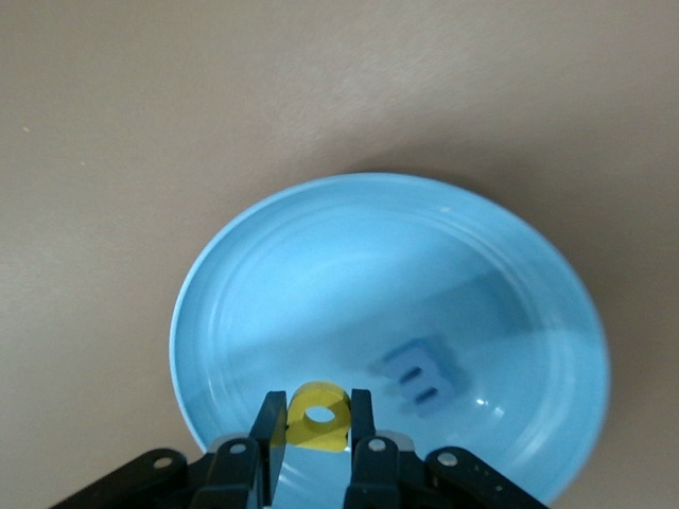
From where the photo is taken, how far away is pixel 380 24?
16.6cm

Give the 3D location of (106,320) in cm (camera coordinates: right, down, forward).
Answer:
(-13.1, 3.4, 22.6)

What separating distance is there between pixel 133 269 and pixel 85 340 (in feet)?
0.189

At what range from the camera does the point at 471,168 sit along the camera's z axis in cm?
17.8

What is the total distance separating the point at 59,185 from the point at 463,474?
221mm

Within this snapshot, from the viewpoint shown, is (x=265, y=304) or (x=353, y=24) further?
(x=265, y=304)

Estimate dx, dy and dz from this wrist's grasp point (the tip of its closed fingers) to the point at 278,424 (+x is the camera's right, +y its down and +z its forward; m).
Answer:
(-0.012, -0.005, -0.023)

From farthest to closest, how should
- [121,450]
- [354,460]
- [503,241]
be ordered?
[121,450]
[503,241]
[354,460]

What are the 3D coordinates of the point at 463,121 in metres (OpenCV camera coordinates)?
(0.051, -0.058, 0.173)

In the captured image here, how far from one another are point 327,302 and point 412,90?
0.335ft

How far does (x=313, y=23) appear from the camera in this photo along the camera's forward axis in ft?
0.554

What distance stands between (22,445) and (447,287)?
11.22 inches

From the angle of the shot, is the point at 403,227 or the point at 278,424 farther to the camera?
the point at 403,227

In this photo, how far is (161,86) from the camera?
0.604 ft

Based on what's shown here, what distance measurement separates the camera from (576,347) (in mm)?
170

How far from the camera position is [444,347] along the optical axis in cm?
19.8

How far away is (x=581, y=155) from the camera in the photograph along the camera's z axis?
0.171 metres

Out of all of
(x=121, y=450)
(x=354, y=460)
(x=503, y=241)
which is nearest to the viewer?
(x=354, y=460)

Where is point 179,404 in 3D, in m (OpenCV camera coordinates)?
(-0.080, 0.071, 0.201)

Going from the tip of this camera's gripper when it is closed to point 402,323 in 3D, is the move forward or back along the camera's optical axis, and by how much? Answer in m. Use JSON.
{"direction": "forward", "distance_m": 0.032}

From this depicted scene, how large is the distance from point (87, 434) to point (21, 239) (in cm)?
12.5

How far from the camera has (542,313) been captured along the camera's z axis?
175 millimetres

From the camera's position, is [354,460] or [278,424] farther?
[278,424]

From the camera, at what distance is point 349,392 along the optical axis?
0.209 m

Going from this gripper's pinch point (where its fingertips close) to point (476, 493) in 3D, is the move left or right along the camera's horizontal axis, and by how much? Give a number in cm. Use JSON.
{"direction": "right", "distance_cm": 4.2}

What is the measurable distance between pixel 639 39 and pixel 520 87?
4.4cm

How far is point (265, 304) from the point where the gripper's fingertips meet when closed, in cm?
6.1
